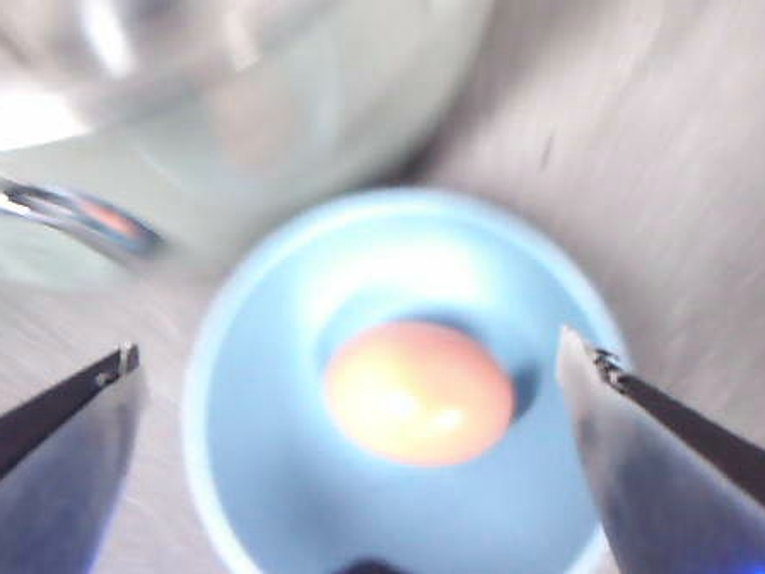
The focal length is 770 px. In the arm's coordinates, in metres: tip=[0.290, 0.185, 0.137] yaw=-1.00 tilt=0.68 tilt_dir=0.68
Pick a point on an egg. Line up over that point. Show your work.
Egg: at (415, 390)
Where the gripper would land: (382, 403)
Offset right in the image ≈ 0.010 m
Offset up in the image ≈ 0.003 m
Image right, in the arm's axes = (cos(yaw), sin(yaw)) = (cos(-1.00), sin(-1.00)) = (0.540, -0.841)
Image up, in the arm's axes = (-sin(yaw), cos(yaw)) = (0.841, 0.540)
Move = offset right × image right + offset up × image up = 0.010 × (0.540, -0.841) + 0.003 × (0.841, 0.540) = (0.008, -0.007) m
Goal = tip + move = (0.290, 0.185) + (0.008, -0.007) = (0.298, 0.178) m
Distance to move = √(0.008² + (-0.007)²) = 0.011 m
Already lined up (within 0.02 m)? 0.011 < 0.02, so yes
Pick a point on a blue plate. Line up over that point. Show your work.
Blue plate: at (494, 530)
Where the gripper would land: (382, 403)
Offset right in the image ≈ 0.032 m
Offset up in the image ≈ -0.035 m
Image right, in the arm's axes = (cos(yaw), sin(yaw)) = (cos(-1.00), sin(-1.00)) = (0.540, -0.841)
Image up, in the arm's axes = (-sin(yaw), cos(yaw)) = (0.841, 0.540)
Move = offset right × image right + offset up × image up = 0.032 × (0.540, -0.841) + (-0.035) × (0.841, 0.540) = (-0.012, -0.046) m
Goal = tip + move = (0.290, 0.185) + (-0.012, -0.046) = (0.278, 0.139) m
Distance to move = √((-0.012)² + (-0.046)²) = 0.048 m
Already lined up (within 0.02 m)? 0.048 ≥ 0.02, so no
